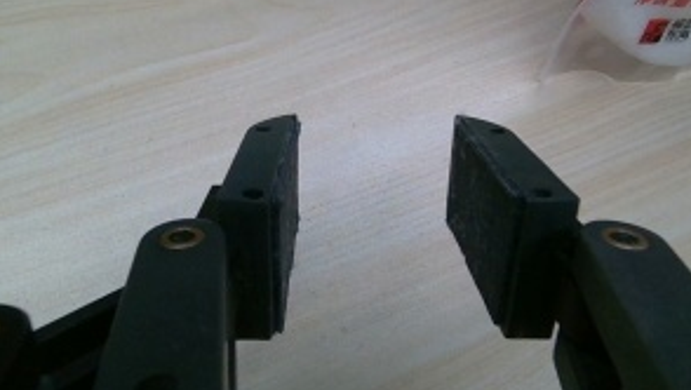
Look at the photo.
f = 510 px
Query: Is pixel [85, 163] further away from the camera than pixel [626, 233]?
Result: yes
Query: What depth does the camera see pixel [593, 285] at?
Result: approximately 7.0 cm
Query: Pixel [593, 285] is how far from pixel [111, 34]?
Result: approximately 17.6 cm
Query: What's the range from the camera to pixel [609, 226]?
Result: approximately 7.7 cm
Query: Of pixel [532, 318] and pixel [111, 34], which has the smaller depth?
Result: pixel [532, 318]
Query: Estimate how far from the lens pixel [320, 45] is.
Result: approximately 18.5 cm
